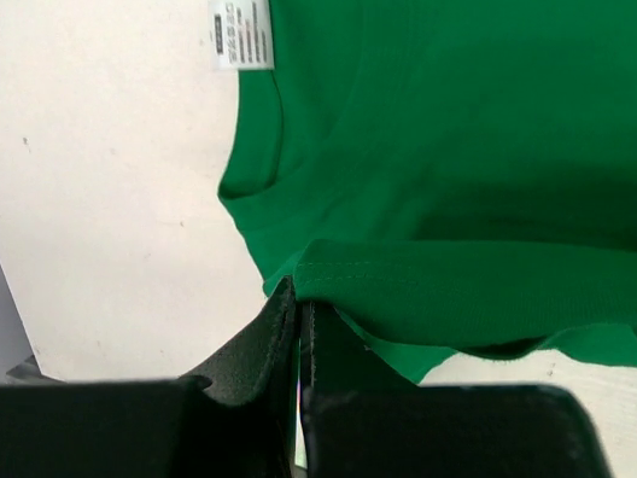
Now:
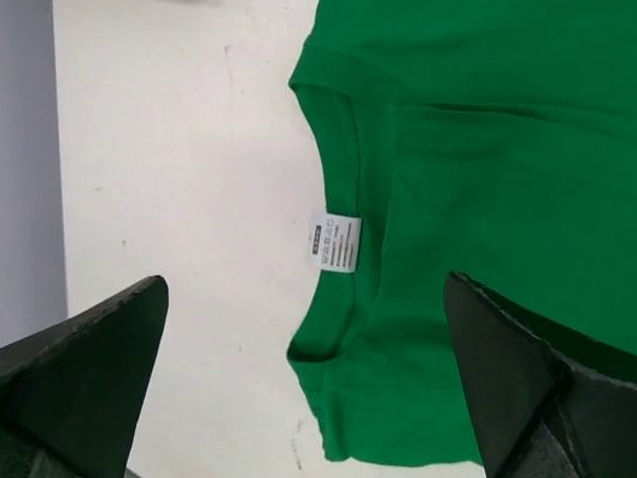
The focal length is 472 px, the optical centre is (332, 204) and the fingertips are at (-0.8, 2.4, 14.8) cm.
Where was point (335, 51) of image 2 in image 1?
out of view
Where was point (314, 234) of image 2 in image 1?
[214, 29]
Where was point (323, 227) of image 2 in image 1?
[223, 15]
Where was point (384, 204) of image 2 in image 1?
out of view
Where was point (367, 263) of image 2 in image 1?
[286, 56]
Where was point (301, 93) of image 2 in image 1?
out of view
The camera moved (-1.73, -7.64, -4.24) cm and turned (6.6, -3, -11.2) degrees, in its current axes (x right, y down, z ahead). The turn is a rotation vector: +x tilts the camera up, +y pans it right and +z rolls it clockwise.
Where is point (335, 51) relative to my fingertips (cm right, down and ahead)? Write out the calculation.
Match in image 1: out of view, so can't triangulate
Depth by eye ≈ 24.2 cm
Right of the camera = (x - centre x) · depth / focal length = (335 - 332) · 24.2 / 472 = 0.2 cm
Down from the camera = (y - centre y) · depth / focal length = (51 - 204) · 24.2 / 472 = -7.8 cm
From the fingertips = (right, down, depth) - fingertips = (0.2, -7.8, 24.2) - (-0.8, 2.4, 14.8) = (1.0, -10.2, 9.4) cm
Between the fingers? no
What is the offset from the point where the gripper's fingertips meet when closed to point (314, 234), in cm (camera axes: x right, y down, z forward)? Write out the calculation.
Match in image 1: (214, 29)
Lens distortion: small
With the camera's turn undone = (214, 29) rotated by (-6.6, 3, 11.2) degrees = (273, 74)
Shift in y = 74 - 234 = -160 px
Pixels from centre = 74 - 204 = -130 px
Depth = (focal length · move down - pixels from centre · move ahead) / shift = (472 · (-7.64) - (-130) · (-4.24)) / (-160) = (-3606.08 - 551.2) / (-160) = -4157.28 / (-160) = 26.0 cm
Right of the camera = (x - centre x) · depth / focal length = (314 - 332) · 26.0 / 472 = -1.0 cm
Down from the camera = (y - centre y) · depth / focal length = (234 - 204) · 26.0 / 472 = 1.7 cm
From the fingertips = (right, down, depth) - fingertips = (-1.0, 1.7, 26.0) - (-0.8, 2.4, 14.8) = (-0.2, -0.7, 11.2) cm
Between the fingers? no
